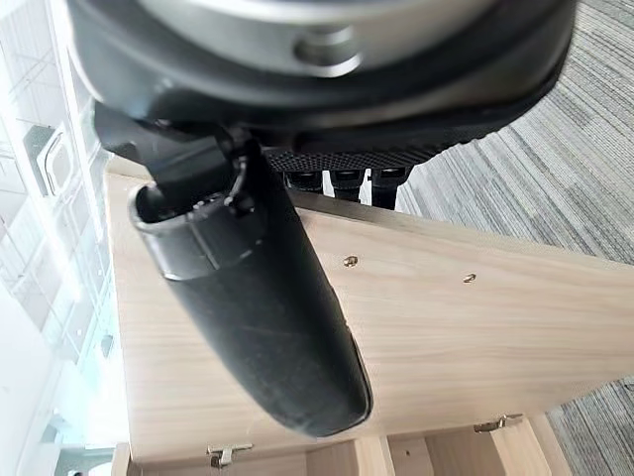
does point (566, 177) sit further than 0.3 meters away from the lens Yes
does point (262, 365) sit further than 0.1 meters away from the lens No
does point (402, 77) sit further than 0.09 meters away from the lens No
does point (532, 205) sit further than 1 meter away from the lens No
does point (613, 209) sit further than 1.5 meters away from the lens No
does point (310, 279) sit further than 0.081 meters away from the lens No
